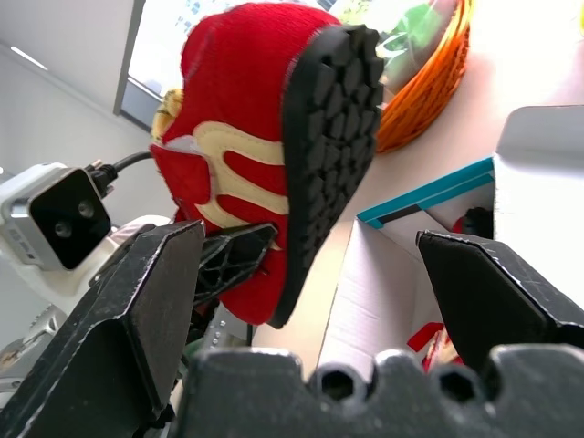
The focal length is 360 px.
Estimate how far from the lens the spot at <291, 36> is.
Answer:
4.2 in
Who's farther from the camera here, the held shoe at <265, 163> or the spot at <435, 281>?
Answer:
the held shoe at <265, 163>
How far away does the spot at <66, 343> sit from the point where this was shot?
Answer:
2.1 in
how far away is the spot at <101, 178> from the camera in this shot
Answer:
7.5 in
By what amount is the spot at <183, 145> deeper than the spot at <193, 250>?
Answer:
2.0 in
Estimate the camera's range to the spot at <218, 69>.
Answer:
4.6 in
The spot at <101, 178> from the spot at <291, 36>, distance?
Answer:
5.3 in
